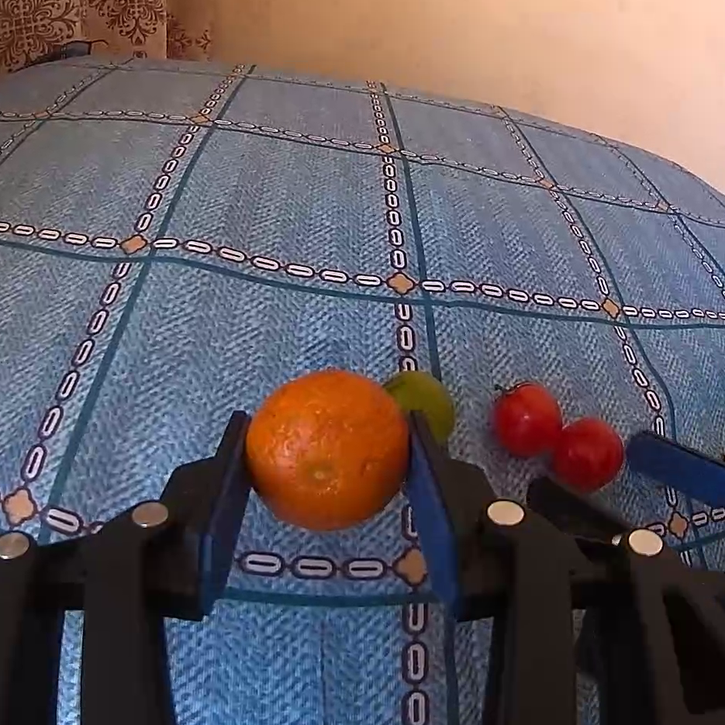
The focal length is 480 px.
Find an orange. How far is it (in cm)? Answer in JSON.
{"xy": [330, 438], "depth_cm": 9.7}
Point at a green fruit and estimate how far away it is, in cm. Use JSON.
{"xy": [412, 389], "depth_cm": 15.3}
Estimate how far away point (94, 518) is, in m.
0.123
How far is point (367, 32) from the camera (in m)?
0.889
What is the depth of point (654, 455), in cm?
15.1
